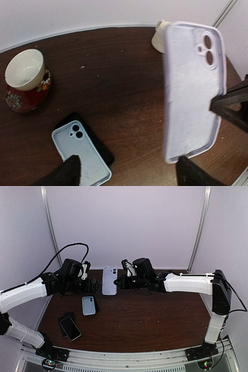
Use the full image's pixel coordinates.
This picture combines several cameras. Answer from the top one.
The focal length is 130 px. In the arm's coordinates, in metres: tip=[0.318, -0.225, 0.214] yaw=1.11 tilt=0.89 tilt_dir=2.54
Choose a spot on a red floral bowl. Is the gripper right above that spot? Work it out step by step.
Red floral bowl: at (29, 100)
Where the gripper would land: (113, 159)
Gap right in the image: about -0.236 m
Gap up in the image: about 0.121 m
Image right, in the arm's axes = (cos(yaw), sin(yaw)) = (cos(1.11), sin(1.11)) = (0.445, 0.896)
Image up, in the arm's axes = (-sin(yaw), cos(yaw)) = (-0.896, 0.445)
Move = gap right * image right + gap up * image up = -0.236 * (0.445, 0.896) + 0.121 * (-0.896, 0.445) = (-0.213, -0.158) m
Target = tip + move = (0.318, -0.225) + (-0.213, -0.158) = (0.105, -0.383) m
Distance to move = sqrt((-0.213)^2 + (-0.158)^2) = 0.265 m
Lined up (within 0.02 m)? 0.265 >= 0.02, so no
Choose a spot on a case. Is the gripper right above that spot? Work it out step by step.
Case: at (191, 89)
Where the gripper would land: (113, 159)
Gap right in the image: about 0.069 m
Gap up in the image: about 0.071 m
Image right, in the arm's axes = (cos(yaw), sin(yaw)) = (cos(1.11), sin(1.11)) = (0.445, 0.896)
Image up, in the arm's axes = (-sin(yaw), cos(yaw)) = (-0.896, 0.445)
Move = gap right * image right + gap up * image up = 0.069 * (0.445, 0.896) + 0.071 * (-0.896, 0.445) = (-0.033, 0.093) m
Target = tip + move = (0.318, -0.225) + (-0.033, 0.093) = (0.285, -0.132) m
Distance to move = sqrt((-0.033)^2 + 0.093^2) = 0.099 m
Lined up (within 0.02 m)? 0.099 >= 0.02, so no
